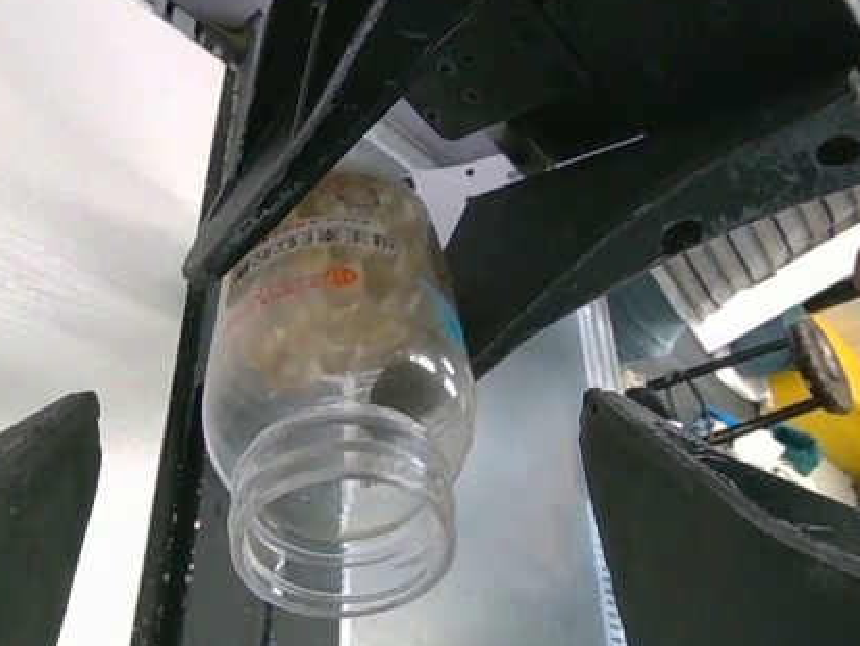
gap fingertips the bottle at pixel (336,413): 1.7 cm
